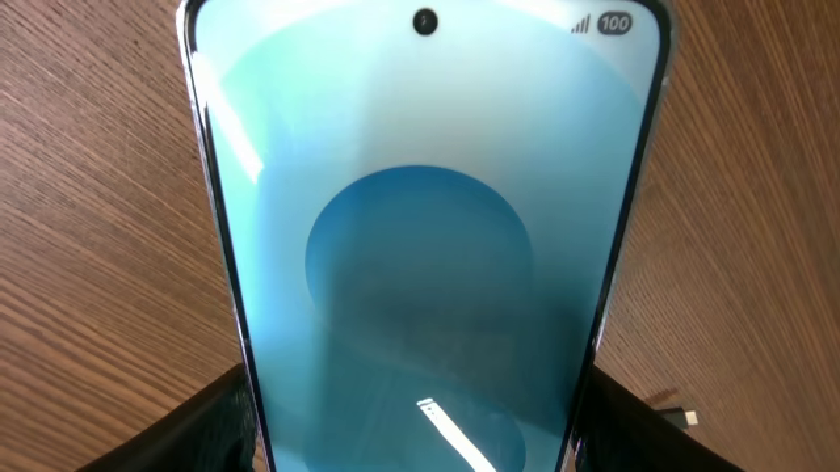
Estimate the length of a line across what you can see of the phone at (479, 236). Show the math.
Physical size ≈ 6.9 cm
Endpoints: (219, 236), (621, 236)
Size in pixels = 621 − 219 = 402 px
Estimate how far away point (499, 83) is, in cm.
6.3
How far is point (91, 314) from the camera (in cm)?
17.3
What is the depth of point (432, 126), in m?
0.066
